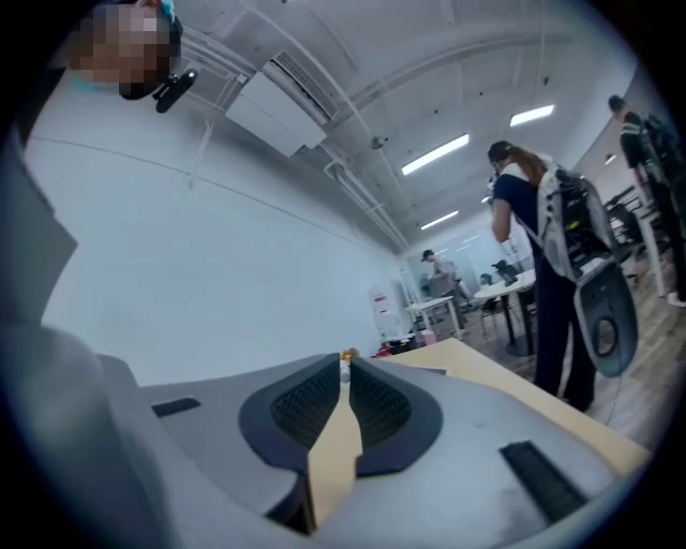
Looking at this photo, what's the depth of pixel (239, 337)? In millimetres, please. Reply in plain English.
The estimated depth of pixel (239, 337) from the camera is 832 mm.
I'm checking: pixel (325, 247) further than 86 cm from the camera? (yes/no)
Yes.
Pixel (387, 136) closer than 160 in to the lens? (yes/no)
Yes.
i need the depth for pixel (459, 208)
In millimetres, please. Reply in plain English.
In camera coordinates, pixel (459, 208) has a depth of 4782 mm.
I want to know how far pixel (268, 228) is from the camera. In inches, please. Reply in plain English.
In camera coordinates, pixel (268, 228) has a depth of 53.8 in.
